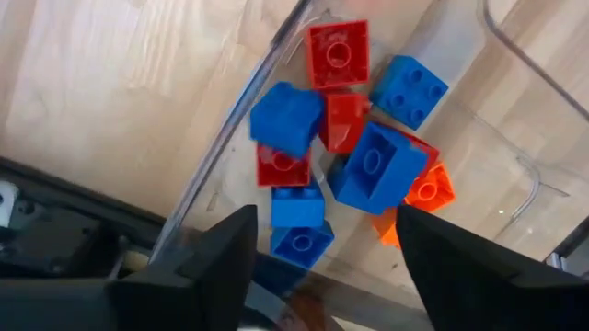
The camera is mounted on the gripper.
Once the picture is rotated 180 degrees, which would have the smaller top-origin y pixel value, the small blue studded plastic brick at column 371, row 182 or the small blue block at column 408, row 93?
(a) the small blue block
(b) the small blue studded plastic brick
(b) the small blue studded plastic brick
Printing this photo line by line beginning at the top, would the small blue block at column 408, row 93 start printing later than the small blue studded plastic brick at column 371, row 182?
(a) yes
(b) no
(b) no
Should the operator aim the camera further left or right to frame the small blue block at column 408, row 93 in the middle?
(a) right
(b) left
(a) right
